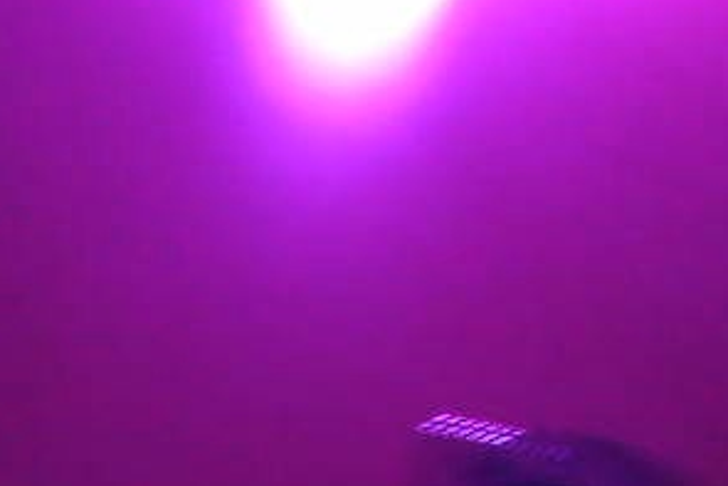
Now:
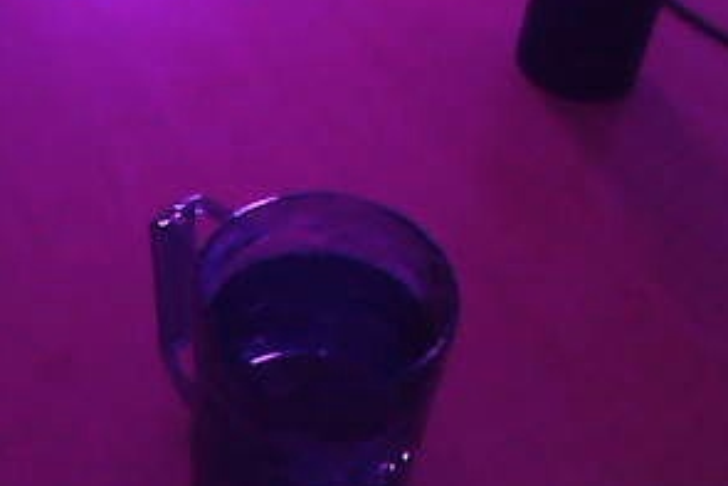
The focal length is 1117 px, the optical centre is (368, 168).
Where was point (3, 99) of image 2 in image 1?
[302, 315]
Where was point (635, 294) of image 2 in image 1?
out of view
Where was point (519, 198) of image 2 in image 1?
out of view
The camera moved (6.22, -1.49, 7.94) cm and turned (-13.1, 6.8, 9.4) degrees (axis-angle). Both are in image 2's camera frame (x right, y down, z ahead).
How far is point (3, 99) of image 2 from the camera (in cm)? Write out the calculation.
In image 1: (302, 315)
Lens distortion: small
With the camera's turn undone = (302, 315) rotated by (13.1, -6.8, -9.4) degrees = (172, 79)
Parallax in x = 172 - 3 = 169 px
Pixels from centre = 172 - 368 = -196 px
Depth = (focal length * move right - pixels from centre * move ahead) / parallax = (1117 * 6.22 - (-196) * 7.94) / 169 = (6947.74 - (-1556.24)) / 169 = 8503.98 / 169 = 50.3 cm
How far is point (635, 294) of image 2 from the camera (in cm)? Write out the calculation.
In image 1: out of view, so can't triangulate
Depth by eye ~ 47.2 cm
